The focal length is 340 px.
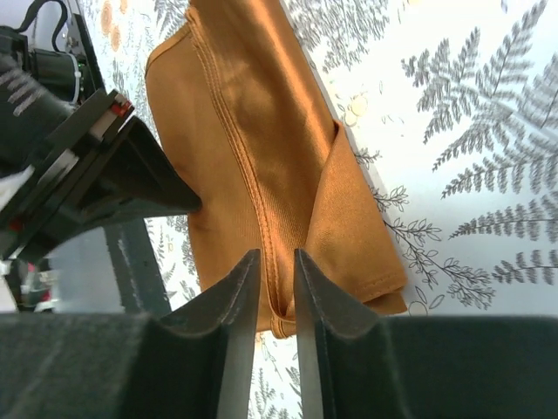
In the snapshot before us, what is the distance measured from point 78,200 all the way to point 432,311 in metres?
0.17

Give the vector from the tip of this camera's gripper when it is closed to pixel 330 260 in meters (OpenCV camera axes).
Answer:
(0.026, 0.004, 0.018)

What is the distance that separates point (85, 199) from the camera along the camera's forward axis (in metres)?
0.18

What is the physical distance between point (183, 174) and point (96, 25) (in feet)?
0.97

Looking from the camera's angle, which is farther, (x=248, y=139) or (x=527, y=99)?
(x=248, y=139)

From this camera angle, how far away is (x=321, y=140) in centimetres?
17.9

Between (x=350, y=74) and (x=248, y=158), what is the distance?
8.3cm

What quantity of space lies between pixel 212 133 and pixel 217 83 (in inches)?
1.51

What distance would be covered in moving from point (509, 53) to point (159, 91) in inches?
10.24

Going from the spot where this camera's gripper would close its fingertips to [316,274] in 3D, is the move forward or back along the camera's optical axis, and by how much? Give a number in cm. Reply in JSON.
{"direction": "back", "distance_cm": 3.7}

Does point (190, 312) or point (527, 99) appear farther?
point (527, 99)

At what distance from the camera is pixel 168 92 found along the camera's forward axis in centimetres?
29.2

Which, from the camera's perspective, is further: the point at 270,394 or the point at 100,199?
the point at 270,394

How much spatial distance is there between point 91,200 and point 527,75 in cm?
20.4

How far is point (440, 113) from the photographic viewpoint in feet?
0.48

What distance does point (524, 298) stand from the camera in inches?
5.15

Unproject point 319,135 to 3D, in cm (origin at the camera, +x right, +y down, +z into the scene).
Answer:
(2.1, -4.1, 17.9)

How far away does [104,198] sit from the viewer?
0.18m

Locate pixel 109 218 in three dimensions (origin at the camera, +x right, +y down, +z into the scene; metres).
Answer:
(-0.105, 0.003, 0.212)

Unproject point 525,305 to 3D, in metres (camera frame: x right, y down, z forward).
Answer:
(0.095, 0.036, 0.131)

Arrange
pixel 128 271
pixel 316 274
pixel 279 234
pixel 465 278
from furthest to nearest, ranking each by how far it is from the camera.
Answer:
pixel 128 271
pixel 279 234
pixel 465 278
pixel 316 274

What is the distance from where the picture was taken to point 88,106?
0.605 ft

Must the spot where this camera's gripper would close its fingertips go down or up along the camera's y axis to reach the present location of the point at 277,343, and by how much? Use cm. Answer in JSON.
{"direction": "down", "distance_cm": 7.0}

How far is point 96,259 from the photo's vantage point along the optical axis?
1.664 ft

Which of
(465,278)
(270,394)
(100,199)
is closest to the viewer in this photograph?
(465,278)

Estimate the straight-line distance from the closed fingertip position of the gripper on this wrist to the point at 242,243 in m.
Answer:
0.10

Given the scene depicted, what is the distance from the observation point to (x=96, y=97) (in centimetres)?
19.2
